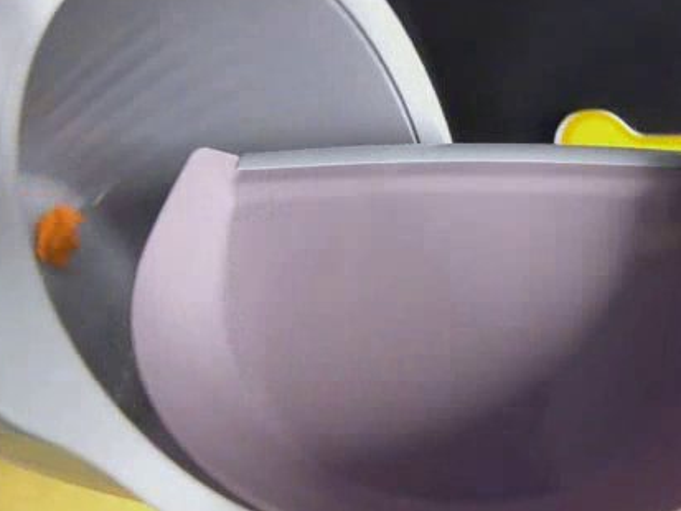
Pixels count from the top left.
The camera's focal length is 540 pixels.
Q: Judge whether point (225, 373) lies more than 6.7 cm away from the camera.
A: Yes
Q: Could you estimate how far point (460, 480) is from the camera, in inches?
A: 5.3 in
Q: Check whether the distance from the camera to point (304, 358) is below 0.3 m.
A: Yes
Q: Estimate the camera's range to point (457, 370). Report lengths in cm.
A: 15.1 cm
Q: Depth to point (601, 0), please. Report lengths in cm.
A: 29.9 cm
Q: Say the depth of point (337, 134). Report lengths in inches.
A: 8.8 in
